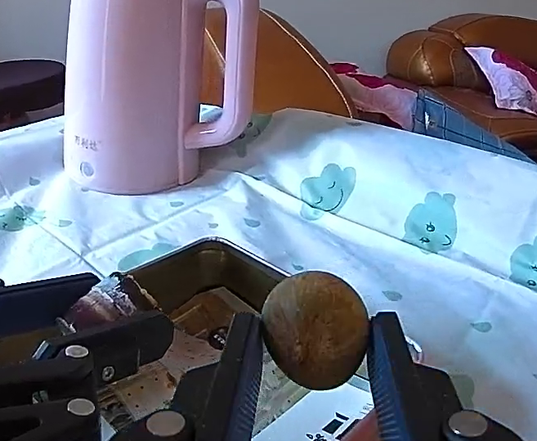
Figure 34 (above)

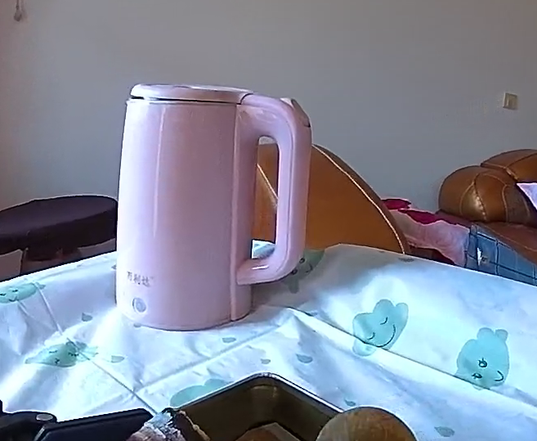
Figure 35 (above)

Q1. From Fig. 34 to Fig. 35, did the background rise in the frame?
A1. No.

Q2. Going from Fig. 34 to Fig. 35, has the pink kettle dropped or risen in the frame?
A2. Dropped.

